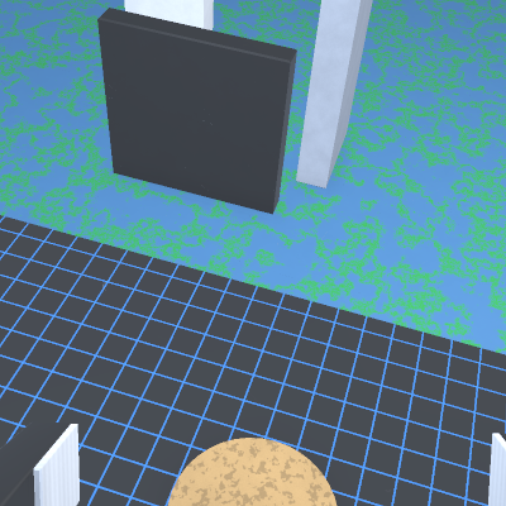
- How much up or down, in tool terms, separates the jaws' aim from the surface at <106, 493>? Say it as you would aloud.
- Down thirteen centimetres
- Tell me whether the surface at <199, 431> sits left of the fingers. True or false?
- True
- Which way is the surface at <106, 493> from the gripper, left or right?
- Left
